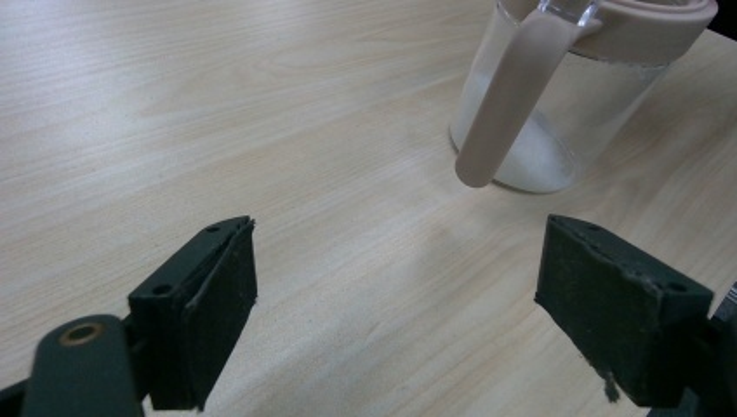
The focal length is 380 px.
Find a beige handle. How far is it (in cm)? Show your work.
Position in the image: (546, 35)
Opposite edges: (490, 81), (531, 108)
Size in pixels = √((531 − 490)² + (108 − 81)²) = 49 px
Real size ≈ 1.7 cm
Depth = focal length × real size ÷ size in pixels = 380 × 1.7 ÷ 49 = 13.2 cm
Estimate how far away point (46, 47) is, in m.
0.220
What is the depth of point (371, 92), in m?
0.239
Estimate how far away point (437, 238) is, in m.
0.173
